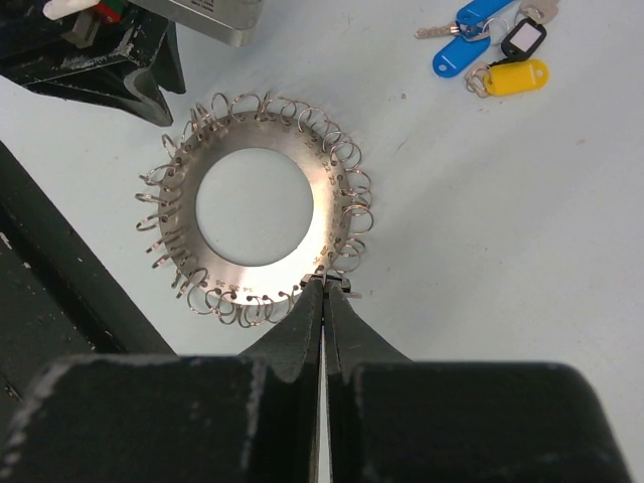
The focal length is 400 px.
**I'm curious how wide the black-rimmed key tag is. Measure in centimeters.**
2.2

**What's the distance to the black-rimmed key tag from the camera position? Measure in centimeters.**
27.9

